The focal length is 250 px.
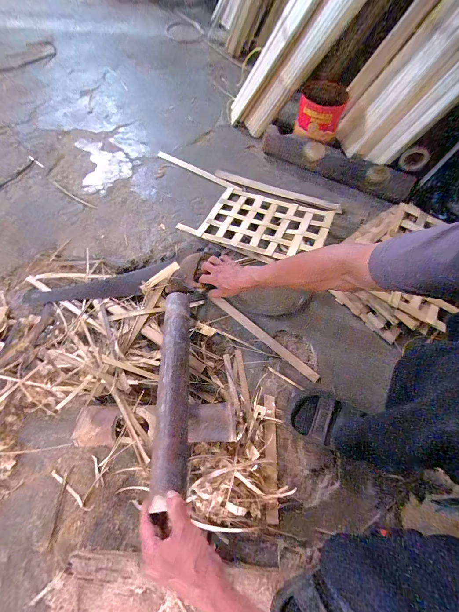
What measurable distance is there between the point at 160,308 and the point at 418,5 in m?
1.012

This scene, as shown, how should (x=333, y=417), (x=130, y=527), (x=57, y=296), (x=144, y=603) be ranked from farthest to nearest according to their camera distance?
(x=57, y=296)
(x=333, y=417)
(x=130, y=527)
(x=144, y=603)

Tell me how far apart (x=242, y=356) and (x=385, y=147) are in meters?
0.761

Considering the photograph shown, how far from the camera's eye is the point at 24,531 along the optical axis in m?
0.458

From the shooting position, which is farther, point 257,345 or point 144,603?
point 257,345

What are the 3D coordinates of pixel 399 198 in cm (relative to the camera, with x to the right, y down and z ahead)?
(54.7, -34.5, 81.6)

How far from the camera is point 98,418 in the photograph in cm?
49.3

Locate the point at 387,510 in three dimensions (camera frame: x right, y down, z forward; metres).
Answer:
(0.304, 0.394, 0.490)

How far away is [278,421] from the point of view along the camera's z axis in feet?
1.769

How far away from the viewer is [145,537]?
0.339m

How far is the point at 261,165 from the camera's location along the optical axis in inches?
34.64

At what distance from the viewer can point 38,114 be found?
0.969 meters

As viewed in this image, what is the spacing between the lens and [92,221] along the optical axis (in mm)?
779

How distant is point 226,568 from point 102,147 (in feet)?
3.940

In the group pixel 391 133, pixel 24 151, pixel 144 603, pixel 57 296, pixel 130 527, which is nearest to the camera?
pixel 144 603

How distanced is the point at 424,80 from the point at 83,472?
1199mm

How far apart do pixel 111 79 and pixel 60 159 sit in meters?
0.520

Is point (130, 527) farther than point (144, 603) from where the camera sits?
Yes

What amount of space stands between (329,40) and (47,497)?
116.4 centimetres

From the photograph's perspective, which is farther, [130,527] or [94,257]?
[94,257]

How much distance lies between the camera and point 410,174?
78.3cm

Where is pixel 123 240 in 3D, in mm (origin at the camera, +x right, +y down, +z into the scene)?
(-317, -196, 760)

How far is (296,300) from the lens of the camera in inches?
25.95
